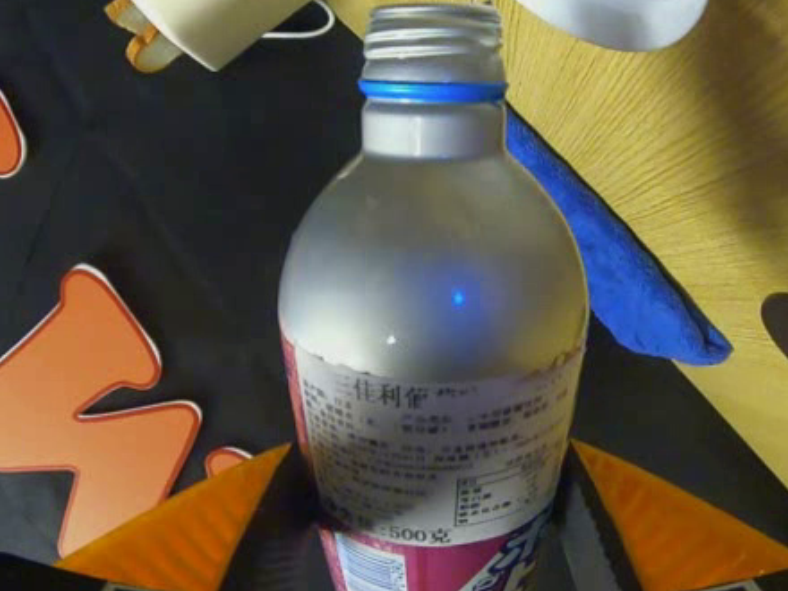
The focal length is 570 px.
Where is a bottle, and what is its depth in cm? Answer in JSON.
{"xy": [434, 292], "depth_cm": 8.7}
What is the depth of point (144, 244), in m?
0.526
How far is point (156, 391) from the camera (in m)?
0.496
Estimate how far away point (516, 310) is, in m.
0.089
